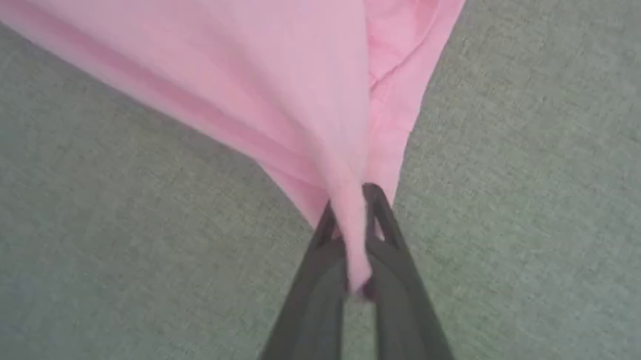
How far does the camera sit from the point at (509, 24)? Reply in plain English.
The depth is 138 millimeters.

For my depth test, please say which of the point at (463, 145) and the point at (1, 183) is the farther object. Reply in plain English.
The more distant is the point at (1, 183).

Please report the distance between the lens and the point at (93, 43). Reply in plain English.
145 millimeters, roughly.

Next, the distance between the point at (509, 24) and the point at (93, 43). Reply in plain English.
166 millimeters or so.

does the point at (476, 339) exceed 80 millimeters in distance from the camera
yep

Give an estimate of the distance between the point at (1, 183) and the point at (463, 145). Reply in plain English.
Roughly 185 millimeters in a straight line.

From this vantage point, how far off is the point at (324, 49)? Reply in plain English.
I'd say 129 millimeters.

